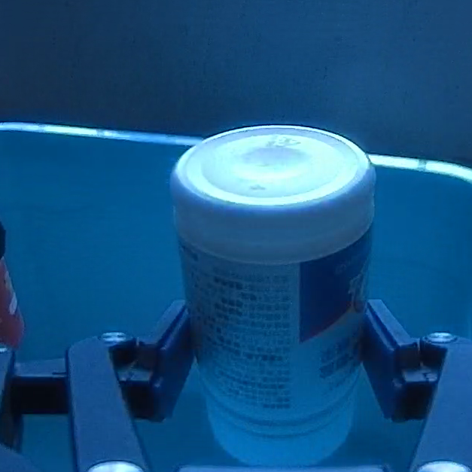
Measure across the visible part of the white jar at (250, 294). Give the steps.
Real span: about 3.8 cm
Edges: (185, 293), (366, 297)
Apparent span = sqrt((366 - 185)^2 + (297 - 293)^2) = 181 px
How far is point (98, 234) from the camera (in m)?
0.32
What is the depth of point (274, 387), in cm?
11.4
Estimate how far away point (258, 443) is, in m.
0.12
